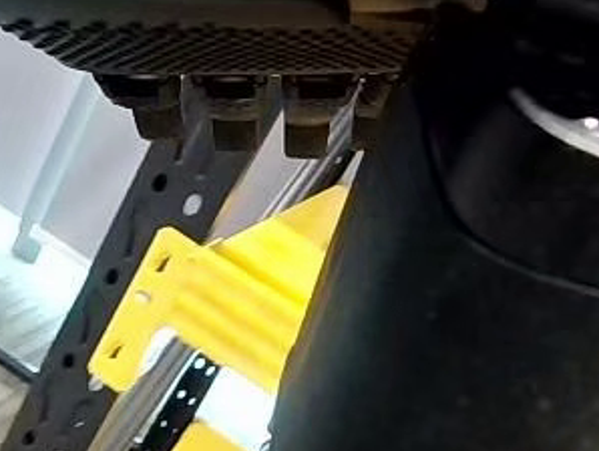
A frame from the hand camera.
> Give the 3D distance separating pixel x=495, y=305 and pixel x=473, y=411. In meters, please.
Between pixel x=495, y=305 and pixel x=473, y=411, the distance is 0.014 m.
> Give the 3D distance separating pixel x=212, y=158 and pixel x=135, y=47. In meters, please.
Between pixel x=212, y=158 and pixel x=135, y=47, the distance is 0.237 m.
> Give the 3D distance separating pixel x=411, y=387 and pixel x=577, y=445. In meters, please.
Between pixel x=411, y=387 and pixel x=577, y=445, the distance is 0.020 m.
> Compute the depth of pixel x=212, y=158 in camera coordinates. In meters, please.
The camera depth at pixel x=212, y=158 is 0.313 m.
